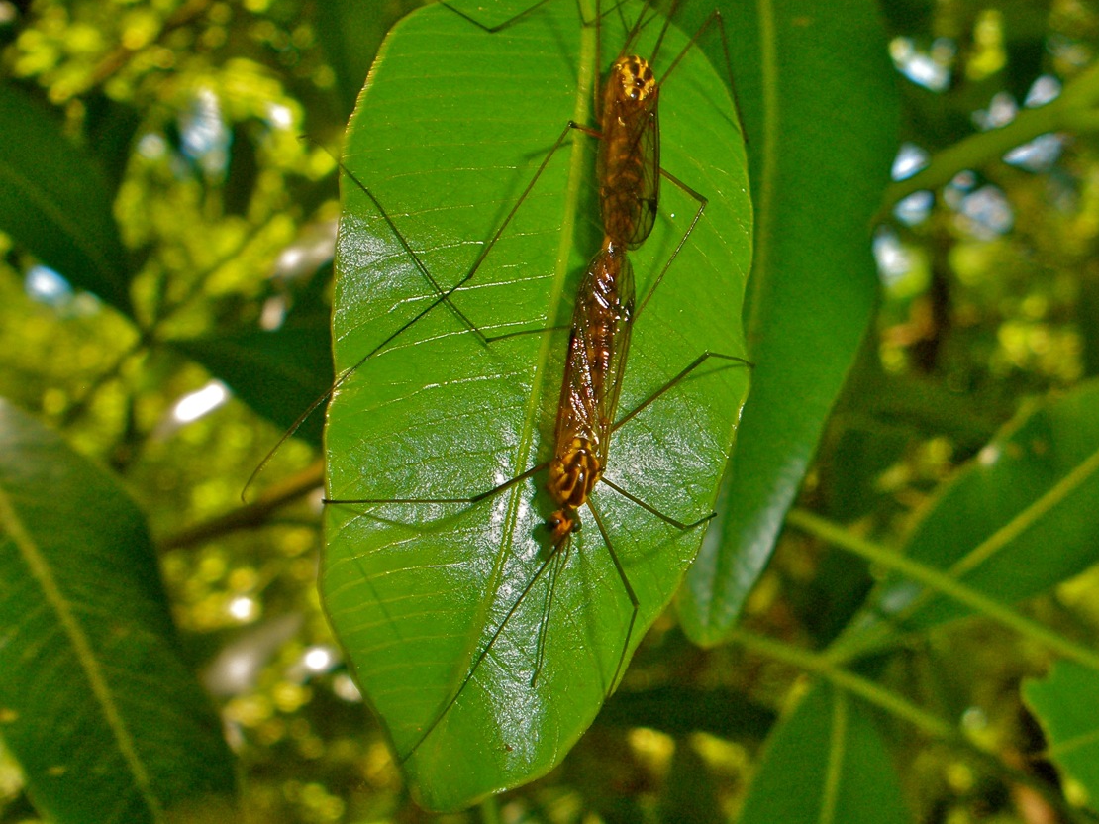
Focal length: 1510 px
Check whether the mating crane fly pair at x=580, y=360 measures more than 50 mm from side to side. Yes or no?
No
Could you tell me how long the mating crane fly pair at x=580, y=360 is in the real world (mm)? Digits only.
55
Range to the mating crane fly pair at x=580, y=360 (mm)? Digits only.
106
